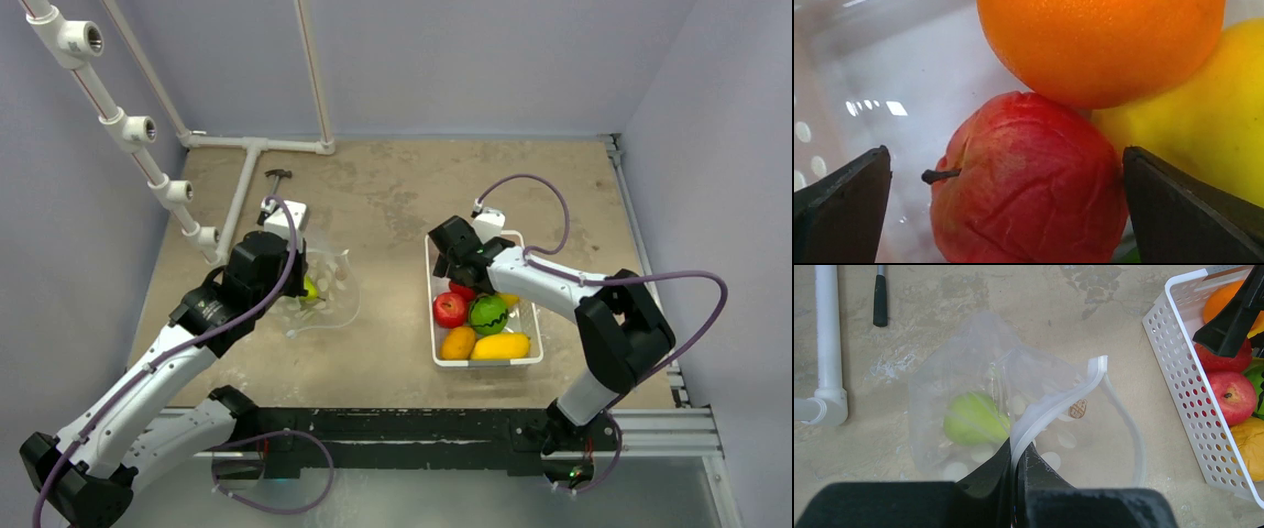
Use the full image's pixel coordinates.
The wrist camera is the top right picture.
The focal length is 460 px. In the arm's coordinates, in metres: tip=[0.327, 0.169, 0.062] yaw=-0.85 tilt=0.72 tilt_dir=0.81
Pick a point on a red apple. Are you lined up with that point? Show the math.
Red apple: at (1031, 190)
Spot straight below the gripper: (1006, 166)
Error right in the picture ≈ 0.008 m
Error up in the picture ≈ -0.003 m
Picture right, in the arm's axes = (cos(yaw), sin(yaw)) = (cos(-0.85), sin(-0.85)) = (0.660, -0.751)
Picture up, in the arm's axes = (-sin(yaw), cos(yaw)) = (0.751, 0.660)
Move = error right × picture right + error up × picture up = 0.008 × (0.660, -0.751) + (-0.003) × (0.751, 0.660) = (0.003, -0.008) m
New position = tip + move = (0.327, 0.169) + (0.003, -0.008) = (0.330, 0.161) m
Length of the move = √(0.003² + (-0.008)²) = 0.009 m
Lined up (within 0.02 m)? 0.009 < 0.02, so yes
